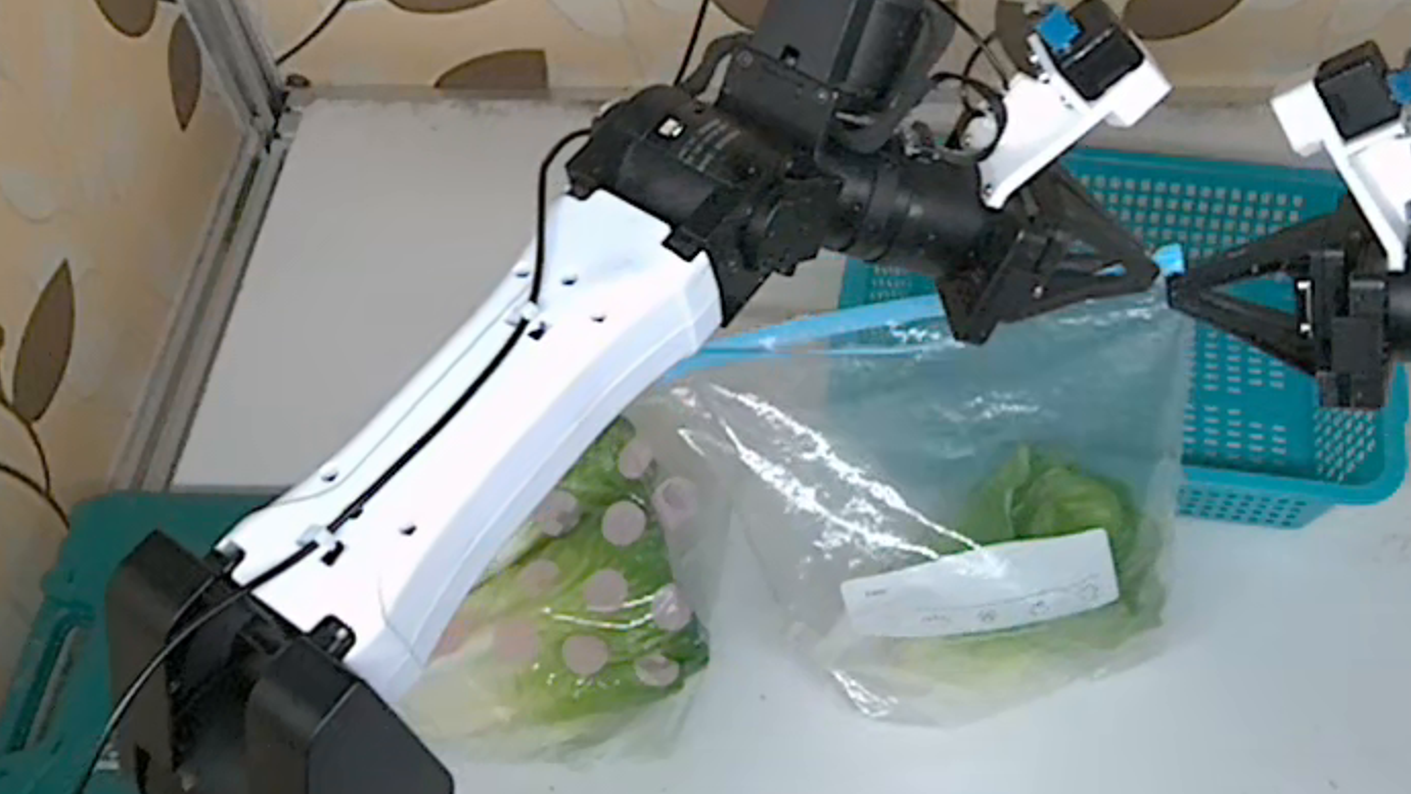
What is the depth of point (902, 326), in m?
0.745
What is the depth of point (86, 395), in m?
1.032
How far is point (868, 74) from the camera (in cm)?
60.4
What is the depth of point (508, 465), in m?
0.490
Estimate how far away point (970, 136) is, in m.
0.686
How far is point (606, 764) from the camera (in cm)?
84.9
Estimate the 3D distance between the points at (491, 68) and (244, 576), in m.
0.840
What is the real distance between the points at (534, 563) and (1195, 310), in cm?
42.1
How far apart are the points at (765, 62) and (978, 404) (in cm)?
23.5
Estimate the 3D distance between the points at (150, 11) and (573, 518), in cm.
55.8
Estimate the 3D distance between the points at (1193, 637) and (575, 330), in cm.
57.0
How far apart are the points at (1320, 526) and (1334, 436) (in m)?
0.059
